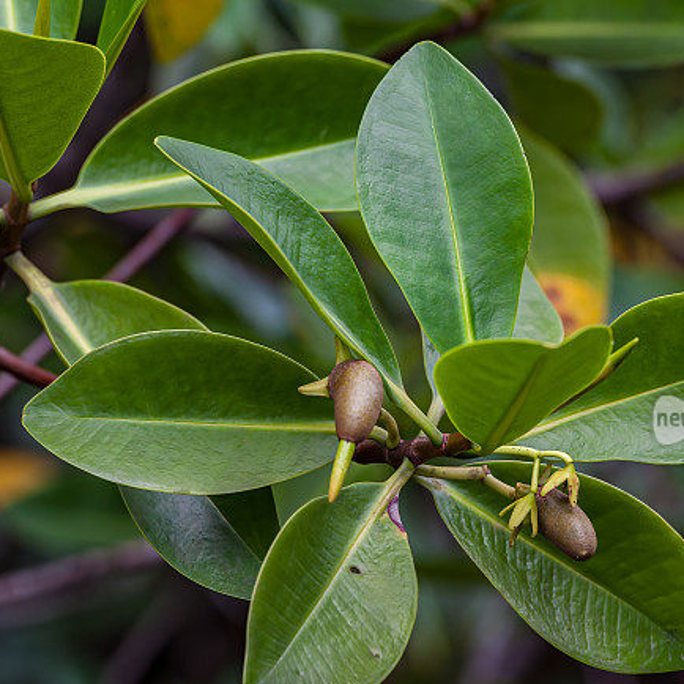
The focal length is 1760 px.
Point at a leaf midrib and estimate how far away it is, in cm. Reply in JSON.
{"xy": [667, 385], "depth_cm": 51.8}
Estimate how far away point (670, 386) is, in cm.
51.8
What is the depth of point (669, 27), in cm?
80.5
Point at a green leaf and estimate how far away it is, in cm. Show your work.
Pixel: (241, 123)
Endpoints: (37, 202), (383, 76)
Size in pixels = √((383 − 37)² + (202 − 76)²) = 368 px
Actual size ≈ 12.0 cm
Distance = focal length × actual size ÷ size in pixels = 1760 × 12.0 ÷ 368 = 57.4 cm
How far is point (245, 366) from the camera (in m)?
0.508
